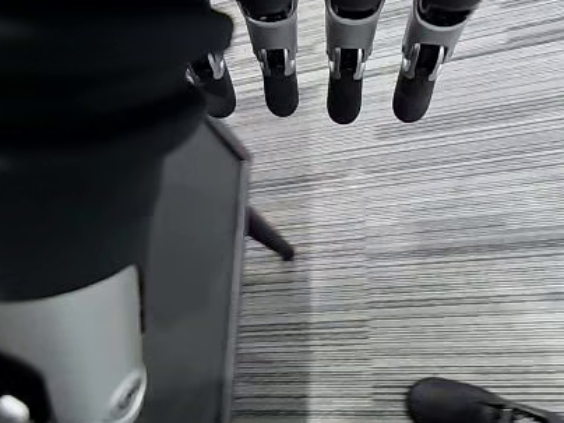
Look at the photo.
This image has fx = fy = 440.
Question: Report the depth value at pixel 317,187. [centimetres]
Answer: 69.7 cm

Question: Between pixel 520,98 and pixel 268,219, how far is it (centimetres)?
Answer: 41.9 cm

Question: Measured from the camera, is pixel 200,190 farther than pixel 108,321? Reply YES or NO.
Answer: YES

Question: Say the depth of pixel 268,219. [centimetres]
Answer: 70.9 cm

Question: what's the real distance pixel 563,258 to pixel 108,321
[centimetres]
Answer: 59.5 cm

